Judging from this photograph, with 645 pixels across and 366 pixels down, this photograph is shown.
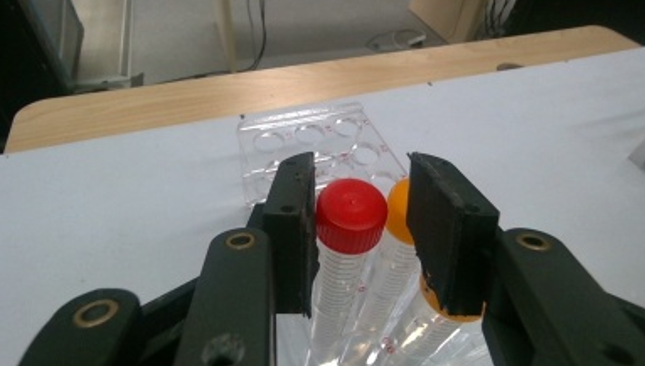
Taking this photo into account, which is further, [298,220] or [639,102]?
[639,102]

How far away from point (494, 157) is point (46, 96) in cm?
137.2

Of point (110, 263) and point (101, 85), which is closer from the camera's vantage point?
point (110, 263)

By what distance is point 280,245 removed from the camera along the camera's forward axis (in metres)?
0.07

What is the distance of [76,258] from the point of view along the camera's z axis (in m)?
0.23

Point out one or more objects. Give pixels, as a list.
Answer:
- clear rack [322, 145]

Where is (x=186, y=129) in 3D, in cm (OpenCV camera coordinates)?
(-11.6, -4.6, 31.1)

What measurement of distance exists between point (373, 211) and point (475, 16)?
1.89 metres

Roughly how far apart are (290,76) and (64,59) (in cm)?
126.2

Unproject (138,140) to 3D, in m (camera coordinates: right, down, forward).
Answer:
(-0.150, -0.034, 0.298)

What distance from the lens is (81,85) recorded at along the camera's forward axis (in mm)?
1441

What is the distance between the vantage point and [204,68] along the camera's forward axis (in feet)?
5.28

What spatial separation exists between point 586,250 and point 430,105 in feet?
0.59

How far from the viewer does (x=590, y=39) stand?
53.5 cm

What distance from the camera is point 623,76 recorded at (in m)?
0.42

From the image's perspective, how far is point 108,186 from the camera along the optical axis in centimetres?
26.5

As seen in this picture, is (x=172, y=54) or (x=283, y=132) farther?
(x=172, y=54)

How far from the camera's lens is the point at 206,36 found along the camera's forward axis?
1.80m
